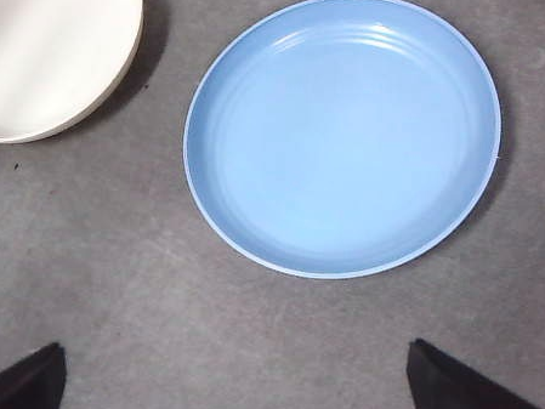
the blue plate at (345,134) offset from the jaw tips along pointing direction:
26.3 cm
the blue plate horizontal offset from tool tip:
7.3 cm to the right
